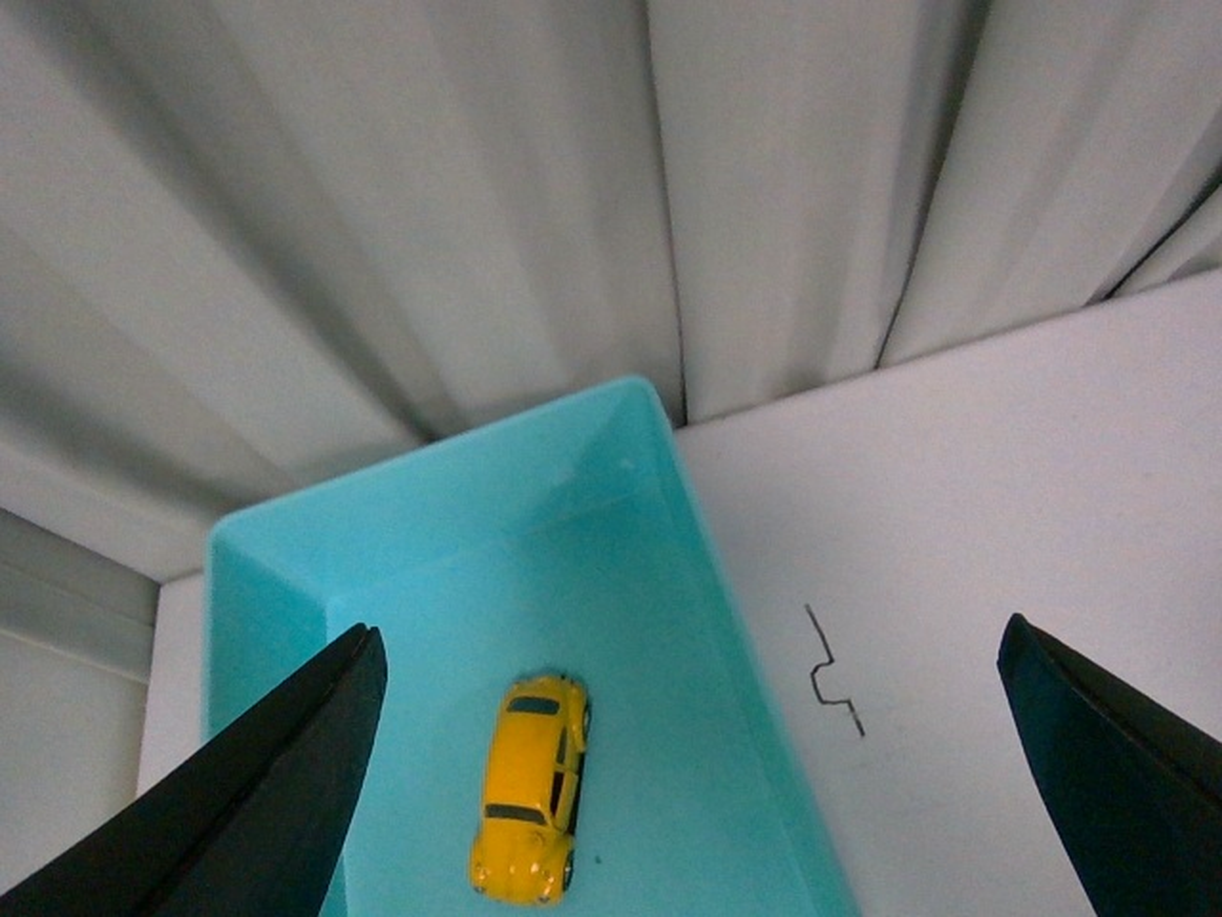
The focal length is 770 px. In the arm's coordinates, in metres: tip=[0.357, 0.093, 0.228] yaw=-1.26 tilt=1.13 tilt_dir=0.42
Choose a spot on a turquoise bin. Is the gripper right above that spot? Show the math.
Turquoise bin: at (537, 543)
Where the gripper would land: (757, 876)
Offset right in the picture ≈ -0.112 m
Offset up in the picture ≈ 0.178 m
Picture right, in the arm's axes = (cos(yaw), sin(yaw)) = (cos(-1.26), sin(-1.26)) = (0.306, -0.952)
Picture up, in the arm's axes = (-sin(yaw), cos(yaw)) = (0.952, 0.306)
Move = offset right * picture right + offset up * picture up = -0.112 * (0.306, -0.952) + 0.178 * (0.952, 0.306) = (0.135, 0.161) m
New position = tip + move = (0.357, 0.093) + (0.135, 0.161) = (0.492, 0.254) m
Length of the move = sqrt(0.135^2 + 0.161^2) = 0.210 m
Lined up (within 0.02 m)? 0.210 >= 0.02, so no
